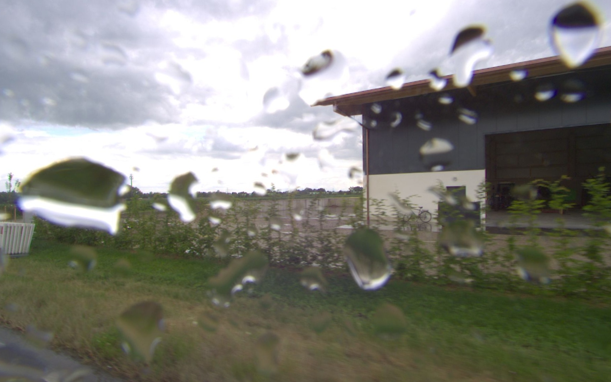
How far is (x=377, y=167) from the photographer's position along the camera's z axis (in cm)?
2389

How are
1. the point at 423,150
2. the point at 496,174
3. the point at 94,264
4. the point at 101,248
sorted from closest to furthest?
the point at 94,264
the point at 101,248
the point at 423,150
the point at 496,174

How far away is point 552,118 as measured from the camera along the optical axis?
19057 mm

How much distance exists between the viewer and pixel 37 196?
1494cm

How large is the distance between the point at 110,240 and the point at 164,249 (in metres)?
3.16

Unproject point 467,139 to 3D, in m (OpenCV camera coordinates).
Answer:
(9.62, -2.94, 21.15)

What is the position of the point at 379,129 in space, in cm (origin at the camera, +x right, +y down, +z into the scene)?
(498, -397, 2382)

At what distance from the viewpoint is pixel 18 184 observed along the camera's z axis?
23089mm

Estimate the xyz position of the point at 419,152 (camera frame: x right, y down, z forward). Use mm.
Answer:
(7233, -2371, 22513)

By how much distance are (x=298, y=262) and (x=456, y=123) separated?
56.2 ft

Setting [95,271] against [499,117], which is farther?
[499,117]

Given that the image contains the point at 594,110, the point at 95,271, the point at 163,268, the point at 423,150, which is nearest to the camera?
the point at 95,271

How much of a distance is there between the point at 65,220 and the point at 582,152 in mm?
43765

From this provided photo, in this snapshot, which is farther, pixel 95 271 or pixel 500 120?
pixel 500 120

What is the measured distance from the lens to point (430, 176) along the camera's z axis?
72.7 feet

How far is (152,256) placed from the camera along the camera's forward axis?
10269 millimetres

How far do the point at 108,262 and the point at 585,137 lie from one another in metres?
42.9

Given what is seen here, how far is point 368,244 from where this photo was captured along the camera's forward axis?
7.22 metres

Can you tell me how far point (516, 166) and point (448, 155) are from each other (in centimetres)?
2216

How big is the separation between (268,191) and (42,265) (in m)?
6.47

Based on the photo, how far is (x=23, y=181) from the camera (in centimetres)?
2317

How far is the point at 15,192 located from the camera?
905 inches

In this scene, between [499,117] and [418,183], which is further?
[418,183]
